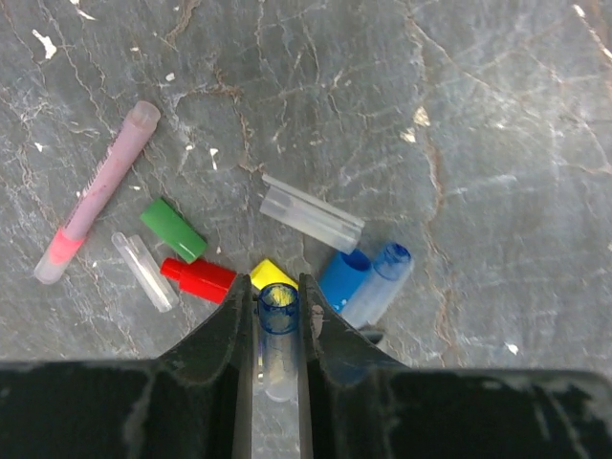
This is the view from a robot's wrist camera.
[INFO] estimated depth of pixel (201,371): 68 millimetres
[INFO] measured depth of pixel (303,44): 136 millimetres
[INFO] closer to camera (pixel (477,127) vs pixel (193,237)): pixel (477,127)
[INFO] depth to pixel (193,141): 162 millimetres
[INFO] estimated depth of pixel (385,172): 153 millimetres
